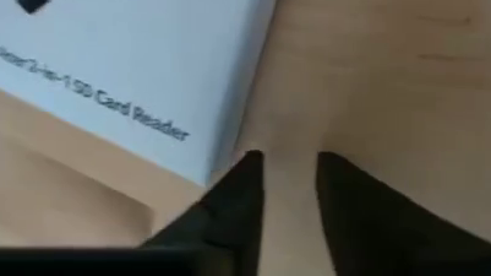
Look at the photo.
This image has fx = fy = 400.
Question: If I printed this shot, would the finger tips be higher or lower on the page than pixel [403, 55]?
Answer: Lower

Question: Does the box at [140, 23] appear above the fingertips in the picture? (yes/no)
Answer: Yes

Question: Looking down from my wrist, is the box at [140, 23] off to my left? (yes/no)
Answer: Yes

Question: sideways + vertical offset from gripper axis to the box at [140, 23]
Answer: Left 3.9 cm / up 3.8 cm

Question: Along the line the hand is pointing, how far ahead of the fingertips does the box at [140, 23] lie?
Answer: 0.6 cm

